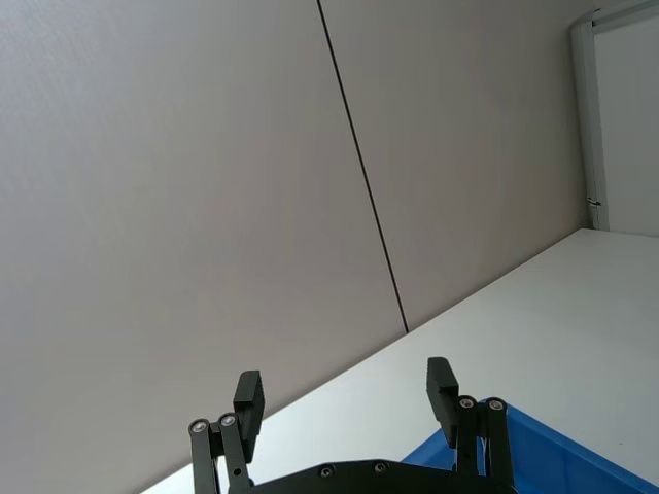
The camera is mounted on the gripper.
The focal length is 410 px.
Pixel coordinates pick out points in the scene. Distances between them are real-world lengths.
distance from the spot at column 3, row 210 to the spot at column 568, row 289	0.689m
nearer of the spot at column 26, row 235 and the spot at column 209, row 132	the spot at column 26, row 235
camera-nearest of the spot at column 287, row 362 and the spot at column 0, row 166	the spot at column 0, row 166
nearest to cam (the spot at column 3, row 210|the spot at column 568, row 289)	the spot at column 3, row 210
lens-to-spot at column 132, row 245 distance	0.424m
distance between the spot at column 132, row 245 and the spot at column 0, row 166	0.131m
